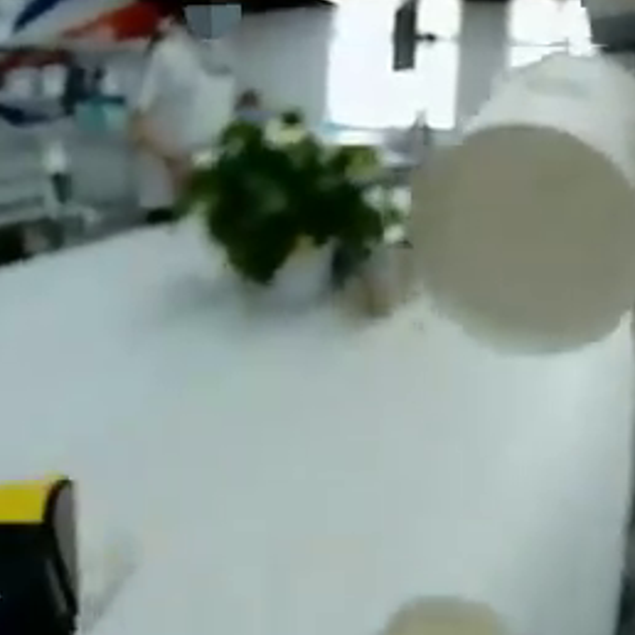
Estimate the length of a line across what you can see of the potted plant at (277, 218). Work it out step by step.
Actual span ~ 26.3 cm
Edges: (235, 272), (336, 145)
Apparent span = sqrt((336 - 235)**2 + (272 - 145)**2) = 162 px
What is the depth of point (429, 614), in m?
0.235
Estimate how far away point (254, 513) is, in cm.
41.8
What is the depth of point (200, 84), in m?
1.578
